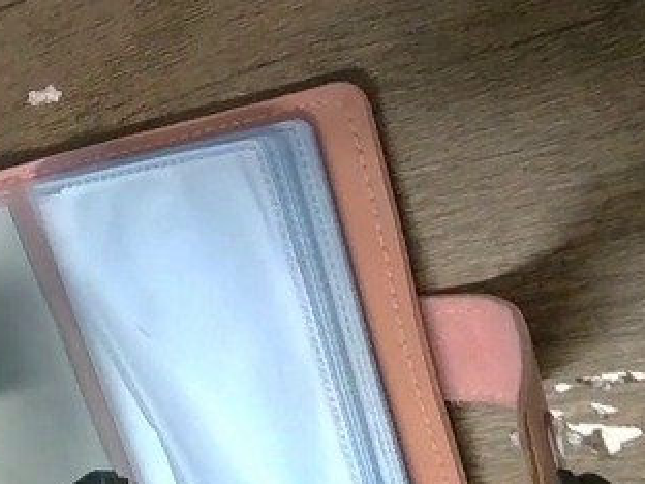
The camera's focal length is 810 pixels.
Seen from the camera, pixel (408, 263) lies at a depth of 14.7 cm.
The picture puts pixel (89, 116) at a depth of 16.9 cm.
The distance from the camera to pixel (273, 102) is 14.8 cm.
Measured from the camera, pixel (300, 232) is 14.7 cm away.
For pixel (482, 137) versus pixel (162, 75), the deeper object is pixel (162, 75).
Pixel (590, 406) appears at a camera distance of 14.4 cm.
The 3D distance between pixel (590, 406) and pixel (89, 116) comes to 11.4 cm.
